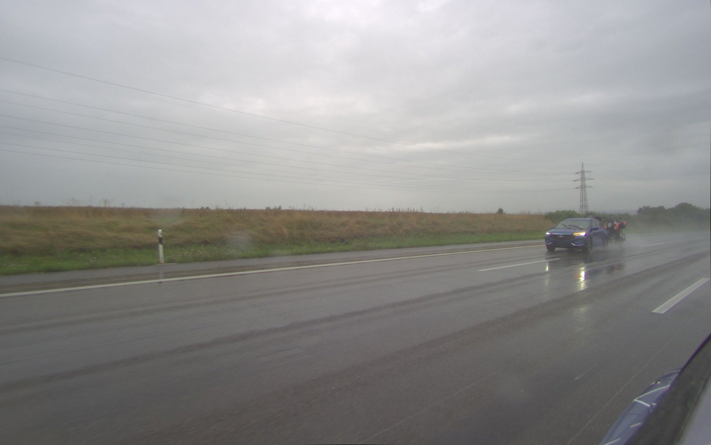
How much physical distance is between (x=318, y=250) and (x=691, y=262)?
46.6ft

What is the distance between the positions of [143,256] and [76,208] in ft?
27.9

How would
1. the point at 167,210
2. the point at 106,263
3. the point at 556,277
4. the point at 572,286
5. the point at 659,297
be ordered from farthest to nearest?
the point at 167,210 → the point at 106,263 → the point at 556,277 → the point at 572,286 → the point at 659,297

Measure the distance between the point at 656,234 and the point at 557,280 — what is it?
22.1 m

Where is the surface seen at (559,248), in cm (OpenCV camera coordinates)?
(1078, 151, 1896)

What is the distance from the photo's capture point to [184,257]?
1311 centimetres

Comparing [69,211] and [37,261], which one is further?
[69,211]

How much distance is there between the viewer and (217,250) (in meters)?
14.1

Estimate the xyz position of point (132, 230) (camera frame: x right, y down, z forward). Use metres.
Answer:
(-9.18, 0.48, 15.46)

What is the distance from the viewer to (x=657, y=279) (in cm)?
921

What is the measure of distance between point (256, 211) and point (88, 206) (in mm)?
9420

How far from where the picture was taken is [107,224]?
50.2 ft

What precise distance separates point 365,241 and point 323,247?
4890 millimetres

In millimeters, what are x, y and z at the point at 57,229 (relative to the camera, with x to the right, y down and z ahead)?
(-10999, 400, 13801)

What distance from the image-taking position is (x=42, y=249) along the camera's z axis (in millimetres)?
12771

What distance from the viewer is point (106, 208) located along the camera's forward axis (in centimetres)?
1667

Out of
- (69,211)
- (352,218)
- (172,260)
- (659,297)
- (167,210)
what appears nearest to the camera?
(659,297)

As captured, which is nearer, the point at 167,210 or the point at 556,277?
the point at 556,277

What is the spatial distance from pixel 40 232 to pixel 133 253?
309 centimetres

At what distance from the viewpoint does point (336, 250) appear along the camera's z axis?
1720 centimetres

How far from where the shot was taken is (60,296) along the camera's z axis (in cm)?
683

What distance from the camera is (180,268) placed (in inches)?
430

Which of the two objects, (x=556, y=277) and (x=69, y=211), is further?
(x=69, y=211)
